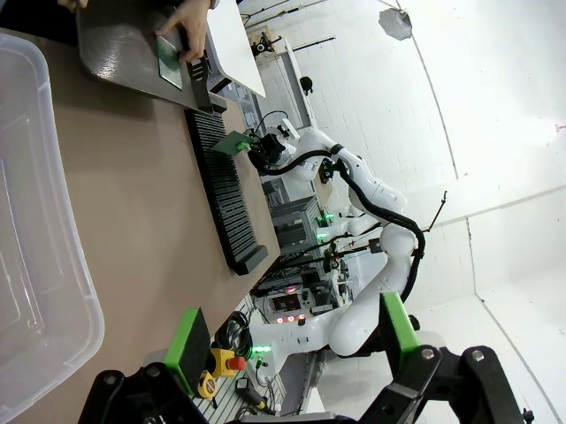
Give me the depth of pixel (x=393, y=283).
89.0 cm.
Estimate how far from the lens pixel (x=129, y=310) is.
43.6 cm.
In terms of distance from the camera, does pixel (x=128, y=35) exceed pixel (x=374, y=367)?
No.
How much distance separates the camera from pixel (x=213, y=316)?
66.4 cm.
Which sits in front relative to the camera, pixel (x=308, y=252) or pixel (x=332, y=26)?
Pixel (x=308, y=252).
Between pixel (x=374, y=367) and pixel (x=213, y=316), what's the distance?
362.8 cm.
